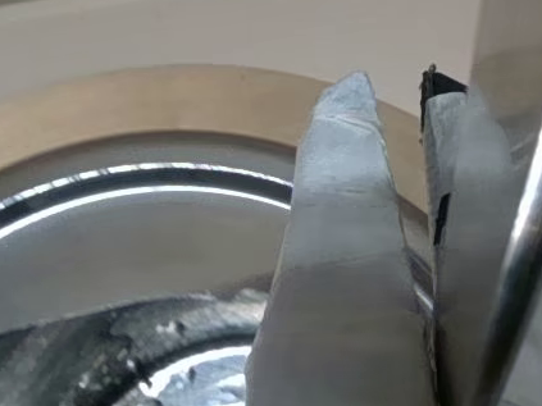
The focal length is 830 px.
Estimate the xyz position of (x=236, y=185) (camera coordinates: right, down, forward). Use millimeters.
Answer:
(-10, -6, 261)

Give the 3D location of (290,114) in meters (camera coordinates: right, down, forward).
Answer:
(0.007, -0.029, 0.267)

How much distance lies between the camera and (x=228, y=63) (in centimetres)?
28.7

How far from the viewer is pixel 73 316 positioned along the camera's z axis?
244 mm

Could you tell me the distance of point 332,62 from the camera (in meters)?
0.283

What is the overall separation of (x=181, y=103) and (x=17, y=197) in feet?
0.192

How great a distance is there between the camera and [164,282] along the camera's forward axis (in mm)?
256

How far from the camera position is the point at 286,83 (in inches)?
10.69

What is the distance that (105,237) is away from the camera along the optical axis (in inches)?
10.14

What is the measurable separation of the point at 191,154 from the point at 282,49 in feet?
0.172

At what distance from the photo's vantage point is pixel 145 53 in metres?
0.291

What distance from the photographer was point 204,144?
0.266m

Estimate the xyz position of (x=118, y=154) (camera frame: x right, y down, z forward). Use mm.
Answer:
(-48, -16, 267)

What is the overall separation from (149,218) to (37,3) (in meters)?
0.099

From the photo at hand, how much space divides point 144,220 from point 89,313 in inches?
1.24

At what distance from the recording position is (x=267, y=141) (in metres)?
0.264
